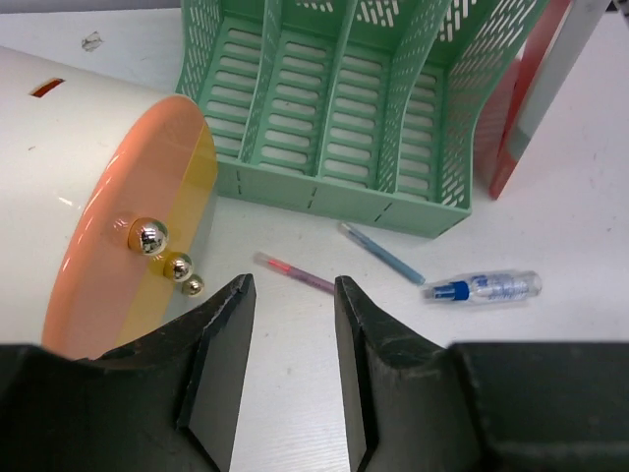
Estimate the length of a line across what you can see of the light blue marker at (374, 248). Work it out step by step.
Physical span ≈ 12.0 cm
Edges: (339, 224), (422, 282)
Span in pixels = √((422 − 339)² + (282 − 224)²) = 101 px
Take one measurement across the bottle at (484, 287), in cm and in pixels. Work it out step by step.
Physical span ≈ 3.5 cm
Edges: (483, 273), (485, 302)
Span in pixels = √((485 − 483)² + (302 − 273)²) = 29 px
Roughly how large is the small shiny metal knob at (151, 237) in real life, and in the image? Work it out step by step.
Physical span ≈ 2.1 cm
Edges: (130, 232), (167, 241)
Span in pixels = √((167 − 130)² + (241 − 232)²) = 38 px
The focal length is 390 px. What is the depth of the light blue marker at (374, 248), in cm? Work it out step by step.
Depth = focal length × physical span / span in pixels = 390 × 12.0 / 101 = 46.3 cm
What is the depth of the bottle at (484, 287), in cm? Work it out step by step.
Depth = focal length × physical span / span in pixels = 390 × 3.5 / 29 = 47.1 cm
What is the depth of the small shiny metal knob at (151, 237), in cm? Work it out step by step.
Depth = focal length × physical span / span in pixels = 390 × 2.1 / 38 = 21.6 cm
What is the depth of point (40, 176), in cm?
18.2
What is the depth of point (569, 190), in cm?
52.4
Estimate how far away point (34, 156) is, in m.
0.18
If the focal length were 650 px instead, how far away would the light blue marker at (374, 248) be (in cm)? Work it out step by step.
Depth = focal length × physical span / span in pixels = 650 × 12.0 / 101 = 77.2 cm
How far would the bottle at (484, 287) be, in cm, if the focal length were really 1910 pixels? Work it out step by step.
Depth = focal length × physical span / span in pixels = 1910 × 3.5 / 29 = 230.5 cm
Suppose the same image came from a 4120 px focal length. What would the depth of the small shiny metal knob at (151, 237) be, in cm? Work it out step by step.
Depth = focal length × physical span / span in pixels = 4120 × 2.1 / 38 = 227.7 cm
